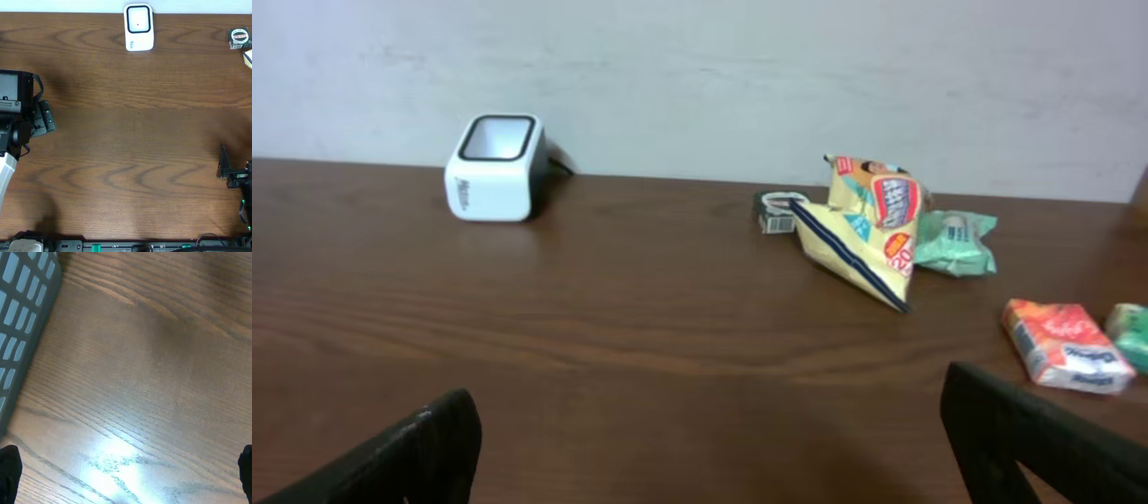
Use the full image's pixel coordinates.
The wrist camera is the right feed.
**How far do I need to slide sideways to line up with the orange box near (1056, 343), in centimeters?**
25 cm right.

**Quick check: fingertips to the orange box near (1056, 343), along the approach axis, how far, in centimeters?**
~19 cm.

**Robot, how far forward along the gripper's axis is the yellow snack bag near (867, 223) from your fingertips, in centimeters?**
~31 cm.

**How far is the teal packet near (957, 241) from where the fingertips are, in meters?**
~0.42 m.

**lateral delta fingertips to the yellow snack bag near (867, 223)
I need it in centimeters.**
15 cm right.

